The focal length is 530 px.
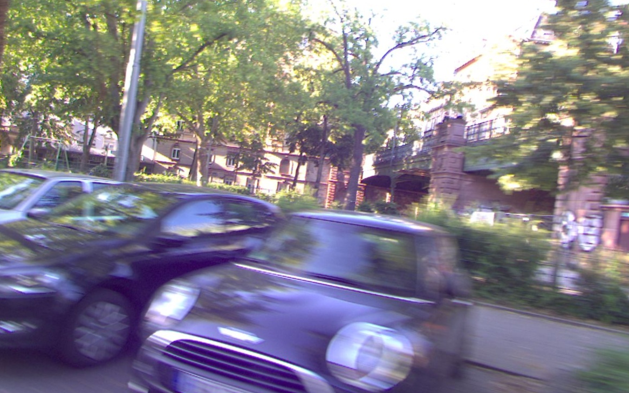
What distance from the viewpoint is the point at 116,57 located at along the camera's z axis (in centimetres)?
1679

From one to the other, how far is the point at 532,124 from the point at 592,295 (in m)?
3.42

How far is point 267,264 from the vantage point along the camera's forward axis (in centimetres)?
382

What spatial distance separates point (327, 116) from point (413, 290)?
3983 cm

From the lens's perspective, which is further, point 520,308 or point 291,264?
point 520,308

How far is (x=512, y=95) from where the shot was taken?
981 centimetres

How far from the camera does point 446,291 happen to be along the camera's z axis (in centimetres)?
371

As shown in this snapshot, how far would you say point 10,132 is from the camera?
70.0 metres

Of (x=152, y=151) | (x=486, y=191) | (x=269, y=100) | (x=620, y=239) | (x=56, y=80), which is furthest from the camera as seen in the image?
(x=152, y=151)

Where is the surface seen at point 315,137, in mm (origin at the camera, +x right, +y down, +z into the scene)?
(82, -5339, 50437)

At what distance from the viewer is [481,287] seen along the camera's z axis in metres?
10.7

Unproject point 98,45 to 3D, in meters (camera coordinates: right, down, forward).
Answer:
(-6.74, -4.55, 16.45)

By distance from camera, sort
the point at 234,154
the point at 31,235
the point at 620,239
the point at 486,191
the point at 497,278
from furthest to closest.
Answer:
the point at 234,154 > the point at 486,191 > the point at 620,239 > the point at 497,278 > the point at 31,235

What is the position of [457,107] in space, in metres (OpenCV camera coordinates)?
(8.45, -5.11, 31.84)

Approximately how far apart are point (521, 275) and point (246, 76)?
23.1 metres

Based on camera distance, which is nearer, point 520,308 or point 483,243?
point 520,308

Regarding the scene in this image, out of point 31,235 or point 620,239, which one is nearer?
point 31,235

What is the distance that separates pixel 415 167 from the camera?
147 ft

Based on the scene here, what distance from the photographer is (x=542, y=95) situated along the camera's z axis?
32.0ft

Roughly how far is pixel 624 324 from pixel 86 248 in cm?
912

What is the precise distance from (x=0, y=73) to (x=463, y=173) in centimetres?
3010

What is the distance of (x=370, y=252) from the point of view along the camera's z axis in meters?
5.58

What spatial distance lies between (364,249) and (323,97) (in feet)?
108
